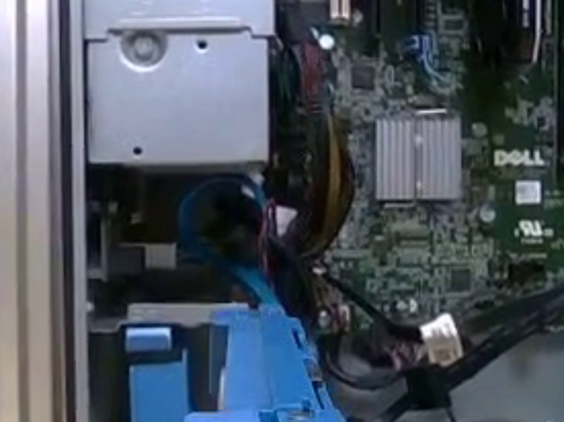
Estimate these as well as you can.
[INFO] distance camera to the surface at 33,115: 440mm
[INFO] estimated depth of the surface at 351,234: 431mm
[INFO] camera depth of the surface at 286,66: 380mm
[INFO] foreground pick, the surface at 195,271 vs the surface at 44,17: The surface at 195,271
[INFO] distance camera to the surface at 499,291: 439mm
[INFO] distance from camera to the surface at 48,201: 440mm
